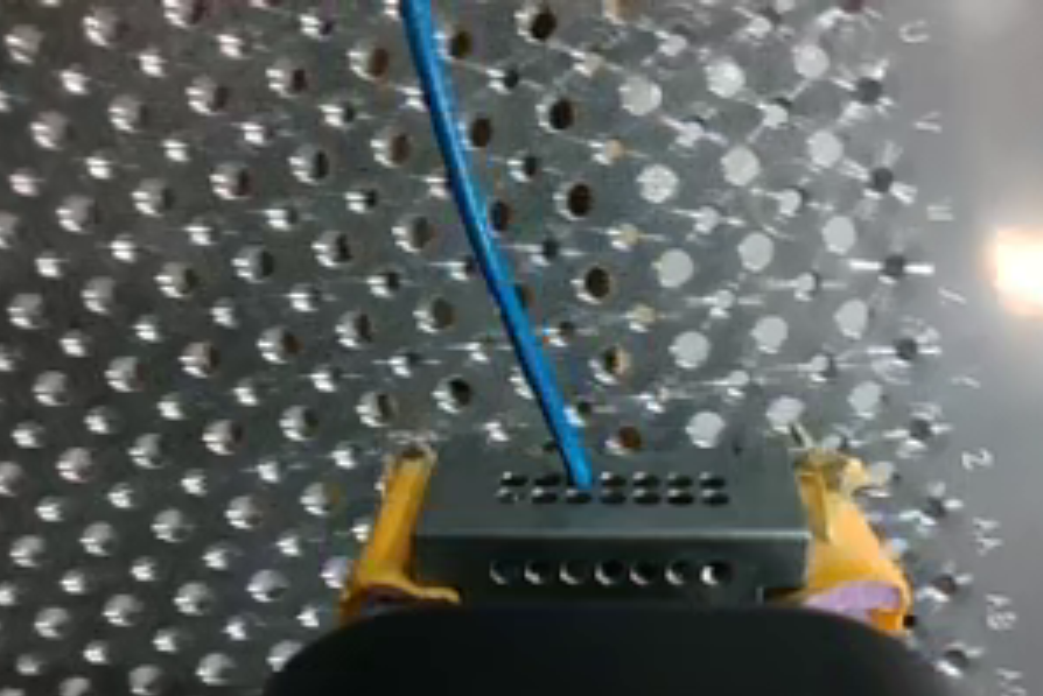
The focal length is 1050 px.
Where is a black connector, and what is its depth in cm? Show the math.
Pixel: (607, 547)
Opposite edges: (418, 519), (806, 523)
Apparent size = √((806 - 418)² + (523 - 519)²) = 388 px
True size ≈ 4.1 cm
Distance from the camera = focal length × true size / apparent size = 1050 × 4.1 / 388 = 11.1 cm
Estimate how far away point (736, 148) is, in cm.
25.8
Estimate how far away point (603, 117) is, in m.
0.260
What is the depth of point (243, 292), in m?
0.265
